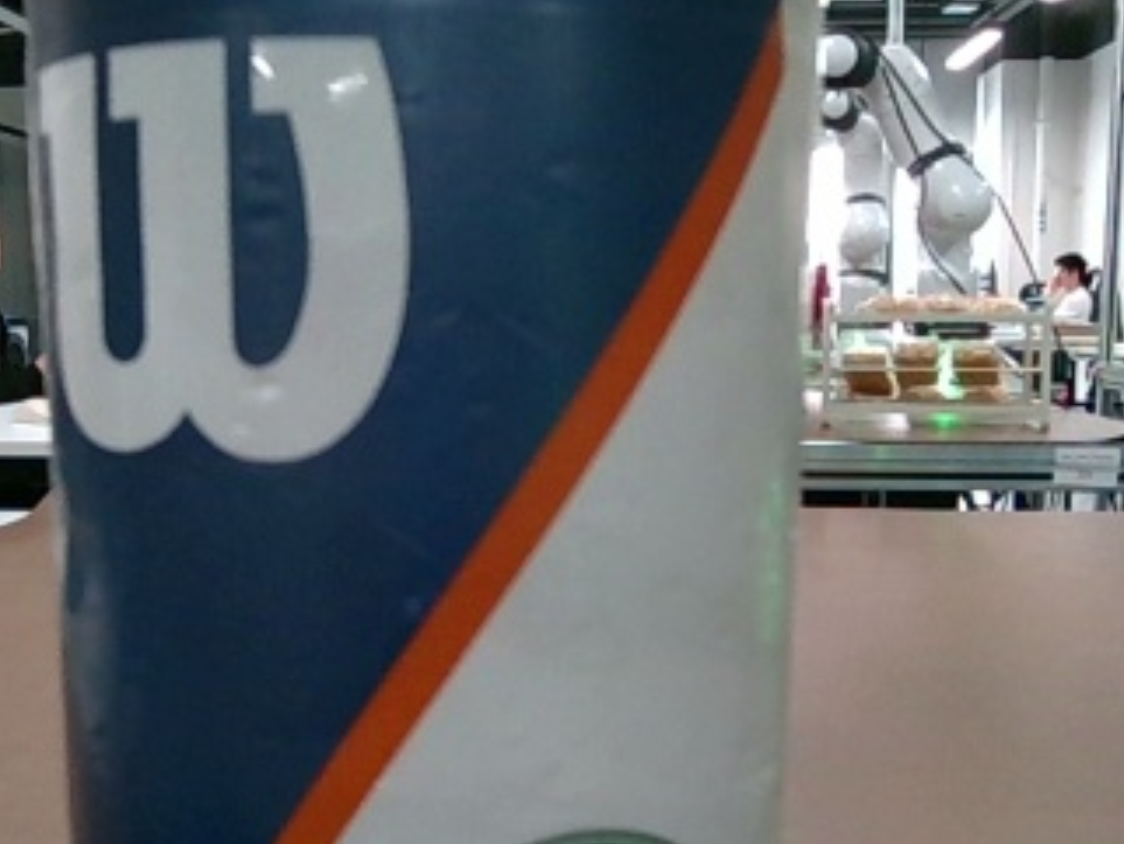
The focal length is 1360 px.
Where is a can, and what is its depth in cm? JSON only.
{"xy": [421, 43], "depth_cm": 9.3}
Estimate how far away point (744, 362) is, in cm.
10.6
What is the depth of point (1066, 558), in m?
0.935
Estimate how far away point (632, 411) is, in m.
0.101
